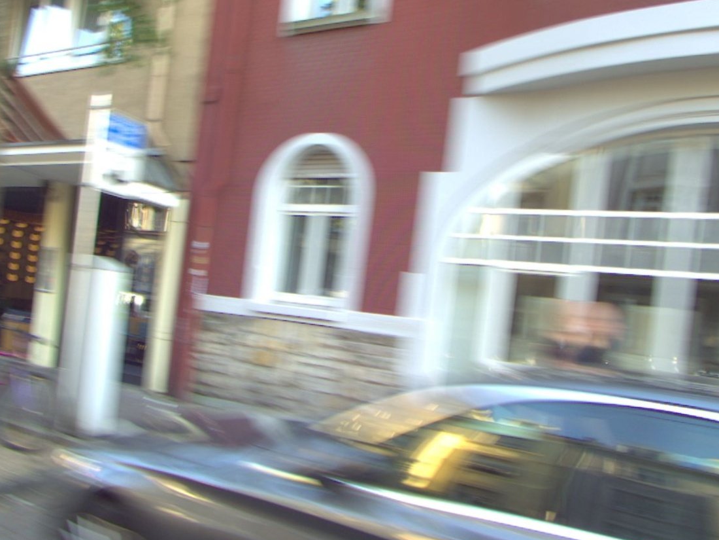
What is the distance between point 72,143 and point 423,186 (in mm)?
4629

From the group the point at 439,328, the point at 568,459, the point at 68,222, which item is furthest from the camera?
the point at 68,222

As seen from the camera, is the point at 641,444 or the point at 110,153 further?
the point at 110,153

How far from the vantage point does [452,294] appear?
24.6ft

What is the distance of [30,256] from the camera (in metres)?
14.6

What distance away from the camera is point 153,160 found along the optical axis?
892 cm

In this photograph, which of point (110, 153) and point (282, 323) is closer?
point (110, 153)

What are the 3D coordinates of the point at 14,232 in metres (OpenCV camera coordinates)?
(-7.95, -0.87, 14.25)

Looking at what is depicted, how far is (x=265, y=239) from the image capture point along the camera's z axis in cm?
839

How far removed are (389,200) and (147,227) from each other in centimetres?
3142

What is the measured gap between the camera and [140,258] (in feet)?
120

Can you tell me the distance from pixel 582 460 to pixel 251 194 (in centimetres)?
612

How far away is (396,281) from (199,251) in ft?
9.07

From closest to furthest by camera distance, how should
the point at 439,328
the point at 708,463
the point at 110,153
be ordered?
1. the point at 708,463
2. the point at 110,153
3. the point at 439,328

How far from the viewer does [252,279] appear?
329 inches

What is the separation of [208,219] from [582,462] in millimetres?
6428

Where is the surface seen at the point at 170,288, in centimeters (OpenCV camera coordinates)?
(-263, 24, 877)

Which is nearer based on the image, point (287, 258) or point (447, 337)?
point (447, 337)

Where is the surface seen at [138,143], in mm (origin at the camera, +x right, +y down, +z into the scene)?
(-2224, -1232, 6420)

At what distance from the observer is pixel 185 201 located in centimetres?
900

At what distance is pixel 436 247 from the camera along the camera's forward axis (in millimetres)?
7390

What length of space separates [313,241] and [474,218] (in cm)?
215

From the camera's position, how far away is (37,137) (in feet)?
33.3
